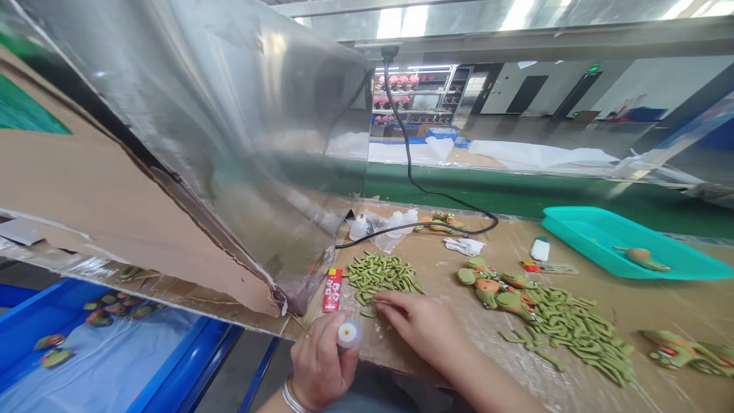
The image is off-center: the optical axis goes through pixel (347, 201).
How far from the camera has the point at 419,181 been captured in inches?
26.64

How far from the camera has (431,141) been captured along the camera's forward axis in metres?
0.976

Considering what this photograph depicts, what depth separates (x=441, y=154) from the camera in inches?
34.90

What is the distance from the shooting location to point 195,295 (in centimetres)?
31.1

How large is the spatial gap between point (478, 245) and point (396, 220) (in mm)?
178

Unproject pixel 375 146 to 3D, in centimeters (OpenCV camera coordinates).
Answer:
(15.8, -40.9, 100.1)

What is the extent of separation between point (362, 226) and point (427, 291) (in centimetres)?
19.1

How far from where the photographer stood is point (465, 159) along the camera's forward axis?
92.0 centimetres

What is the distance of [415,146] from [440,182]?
0.389m

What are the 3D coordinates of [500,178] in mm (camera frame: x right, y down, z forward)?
(623, -126, 728)

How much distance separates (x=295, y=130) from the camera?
14.32 inches

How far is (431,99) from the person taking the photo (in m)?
4.309

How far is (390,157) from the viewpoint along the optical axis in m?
0.916

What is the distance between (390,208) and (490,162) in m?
0.731

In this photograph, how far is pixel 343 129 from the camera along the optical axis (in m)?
0.386

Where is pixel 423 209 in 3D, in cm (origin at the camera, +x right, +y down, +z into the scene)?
(22.4, 2.9, 52.6)

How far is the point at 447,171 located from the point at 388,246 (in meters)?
0.613
